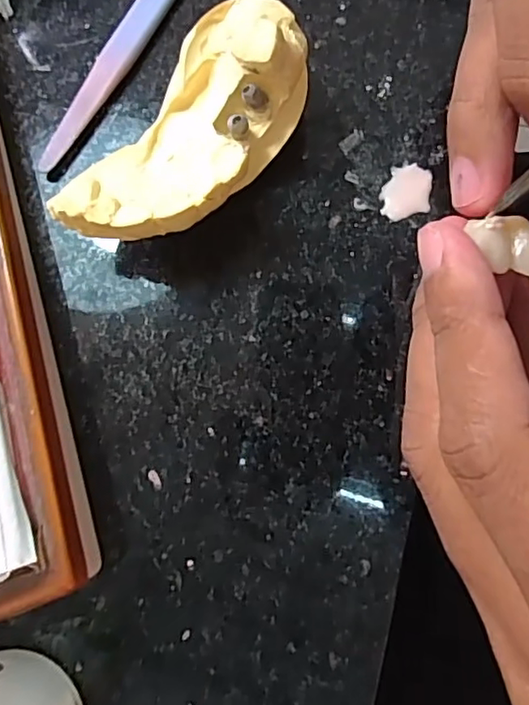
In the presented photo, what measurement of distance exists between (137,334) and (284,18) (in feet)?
0.273

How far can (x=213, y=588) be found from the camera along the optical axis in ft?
0.448

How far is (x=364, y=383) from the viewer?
5.52 inches

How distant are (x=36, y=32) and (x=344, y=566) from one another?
6.30 inches

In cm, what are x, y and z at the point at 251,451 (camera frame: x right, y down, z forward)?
(-0.3, 2.1, 14.0)

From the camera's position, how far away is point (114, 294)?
0.479 feet

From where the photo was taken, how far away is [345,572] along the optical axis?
5.33 inches

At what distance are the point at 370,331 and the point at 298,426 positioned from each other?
0.028 meters

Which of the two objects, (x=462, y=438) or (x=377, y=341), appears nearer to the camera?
(x=462, y=438)

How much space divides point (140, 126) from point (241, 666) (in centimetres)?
12.7

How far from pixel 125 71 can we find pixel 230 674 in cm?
14.5

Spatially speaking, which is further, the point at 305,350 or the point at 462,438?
the point at 305,350

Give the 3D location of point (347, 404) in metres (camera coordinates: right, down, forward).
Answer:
(0.019, 0.011, 0.140)

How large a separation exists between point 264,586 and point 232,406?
37mm

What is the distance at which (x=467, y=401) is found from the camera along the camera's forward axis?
0.351 feet

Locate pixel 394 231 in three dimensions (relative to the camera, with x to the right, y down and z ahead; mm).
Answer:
(33, -31, 144)

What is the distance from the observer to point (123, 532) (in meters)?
0.140

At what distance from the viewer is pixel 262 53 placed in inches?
4.56

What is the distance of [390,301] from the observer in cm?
14.2

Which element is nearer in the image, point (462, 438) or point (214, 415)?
point (462, 438)

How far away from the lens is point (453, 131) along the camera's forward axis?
0.127 meters
